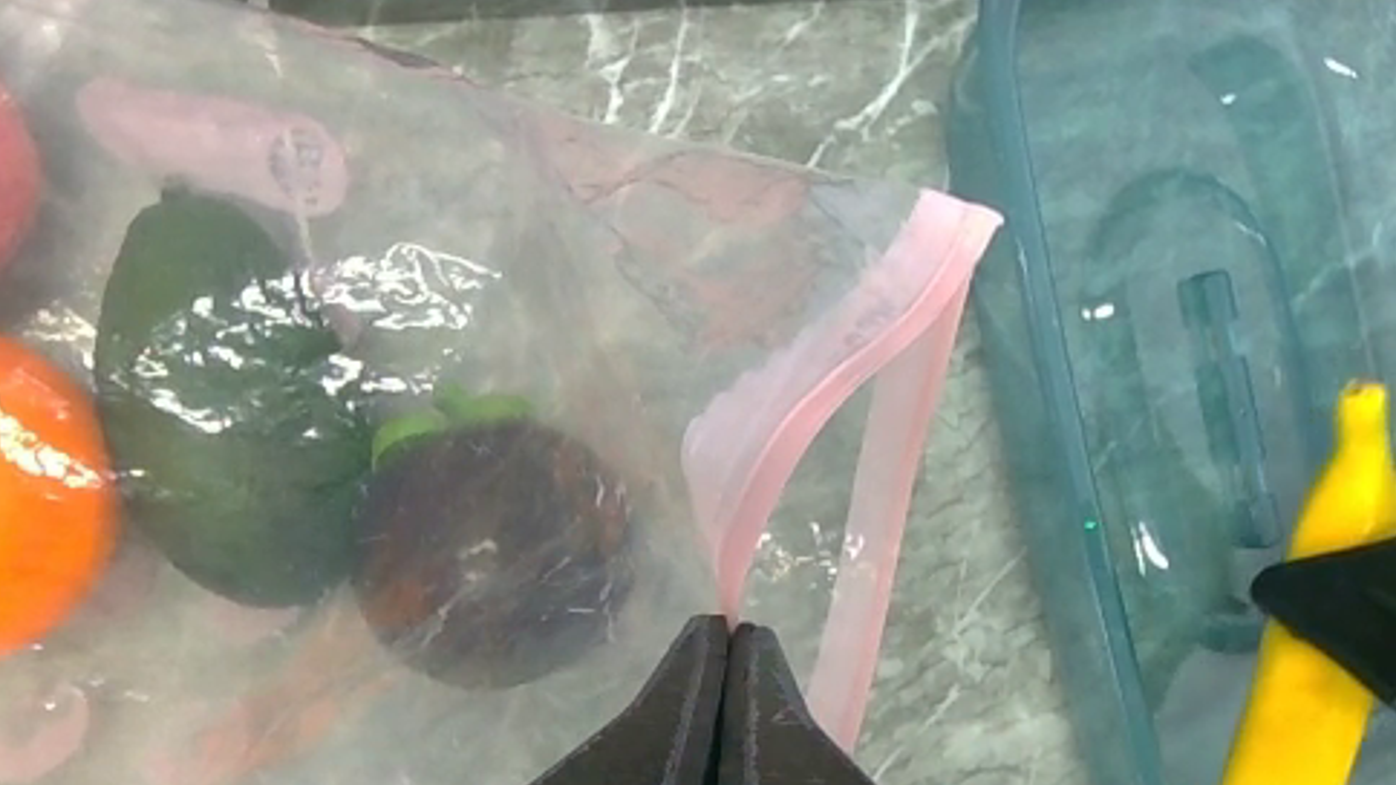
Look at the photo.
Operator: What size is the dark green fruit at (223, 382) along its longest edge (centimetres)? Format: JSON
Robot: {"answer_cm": 9.7}
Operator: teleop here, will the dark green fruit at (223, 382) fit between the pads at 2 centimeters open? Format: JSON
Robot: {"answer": false}
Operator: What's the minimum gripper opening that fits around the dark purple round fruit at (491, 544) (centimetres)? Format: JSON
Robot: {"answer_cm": 7.6}
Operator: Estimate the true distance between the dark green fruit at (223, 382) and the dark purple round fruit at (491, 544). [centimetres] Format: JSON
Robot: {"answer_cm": 7.8}
